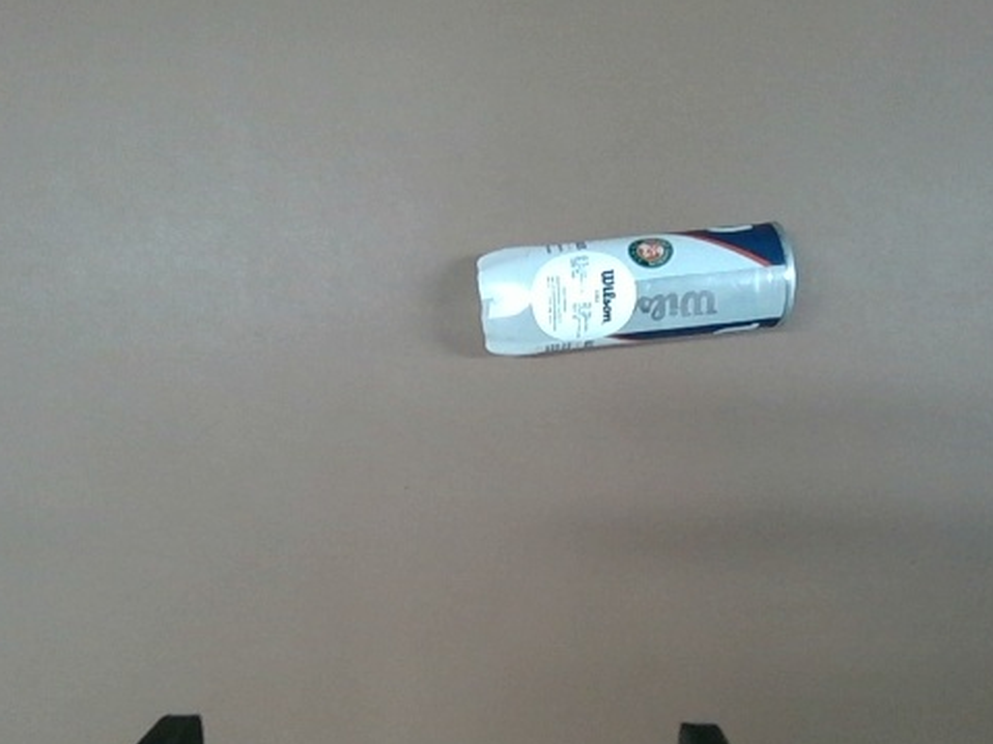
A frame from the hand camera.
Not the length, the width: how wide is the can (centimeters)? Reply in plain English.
The real width of the can is roughly 7.0 centimeters.
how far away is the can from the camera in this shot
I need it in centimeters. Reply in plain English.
The camera is separated from the can by 53.7 centimeters.
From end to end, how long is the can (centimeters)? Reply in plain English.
The overall length of the can works out to 21.2 centimeters.
